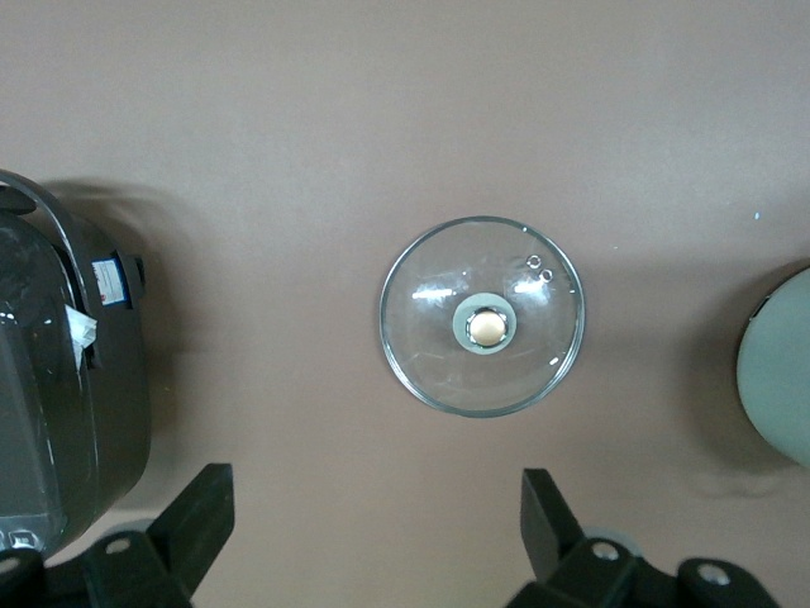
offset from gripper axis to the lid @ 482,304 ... right by 90 mm and up by 35 mm
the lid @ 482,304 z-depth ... 535 mm
